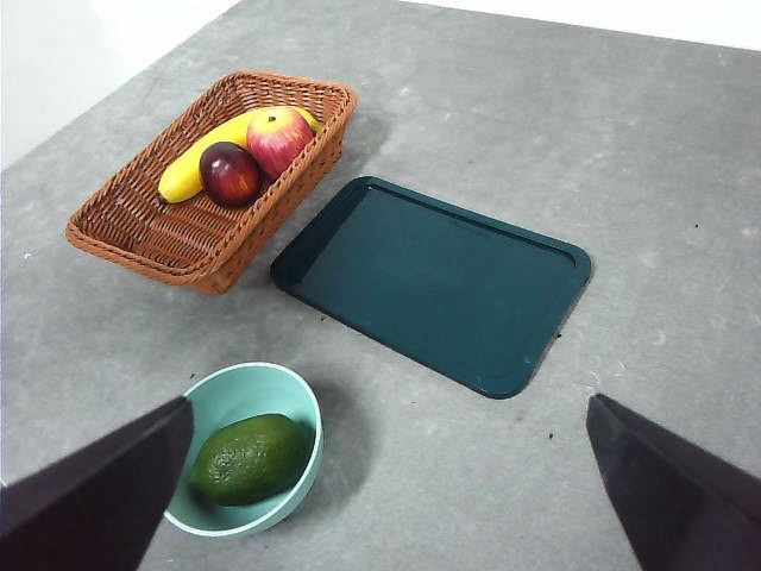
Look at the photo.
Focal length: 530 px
Prompt: How far is the dark teal rectangular tray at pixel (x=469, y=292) from where the fingertips are in inches? Round it. Format: JSON
Response: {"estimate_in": 14}

